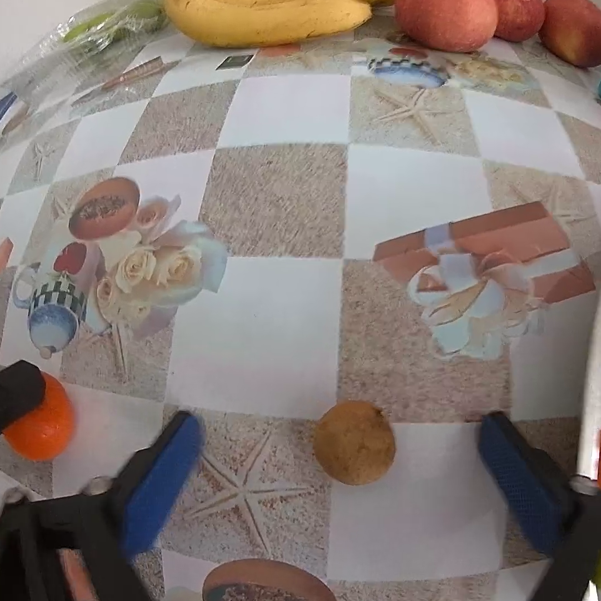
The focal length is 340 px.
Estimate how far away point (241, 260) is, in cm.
13.1
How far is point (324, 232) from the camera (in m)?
0.134
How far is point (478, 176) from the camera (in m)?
0.141
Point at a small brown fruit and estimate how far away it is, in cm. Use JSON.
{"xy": [353, 436], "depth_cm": 9.2}
